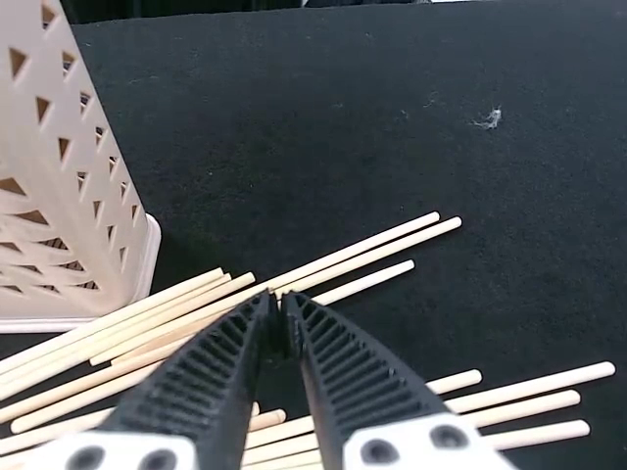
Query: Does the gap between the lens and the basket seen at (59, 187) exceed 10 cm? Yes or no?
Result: Yes
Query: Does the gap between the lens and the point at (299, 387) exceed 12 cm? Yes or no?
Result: Yes
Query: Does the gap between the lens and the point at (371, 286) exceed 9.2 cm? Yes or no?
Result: Yes
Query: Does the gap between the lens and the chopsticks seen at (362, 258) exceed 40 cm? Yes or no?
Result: No
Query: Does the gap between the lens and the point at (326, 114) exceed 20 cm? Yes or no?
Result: Yes
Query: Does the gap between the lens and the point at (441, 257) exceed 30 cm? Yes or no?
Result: No
